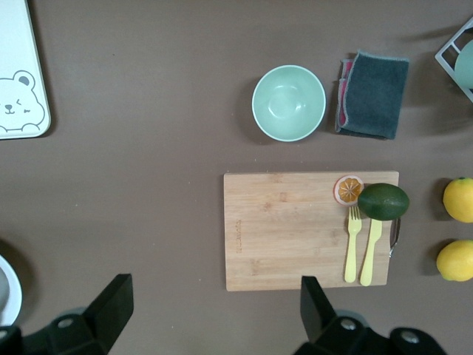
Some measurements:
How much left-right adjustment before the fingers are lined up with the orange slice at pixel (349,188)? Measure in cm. right 22.0 cm
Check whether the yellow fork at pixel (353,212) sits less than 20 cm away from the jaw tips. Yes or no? no
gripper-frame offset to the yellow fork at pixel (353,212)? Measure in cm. right 23.2 cm; down 4.8 cm; forward 36.9 cm
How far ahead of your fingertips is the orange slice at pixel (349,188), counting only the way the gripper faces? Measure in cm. 36.6 cm
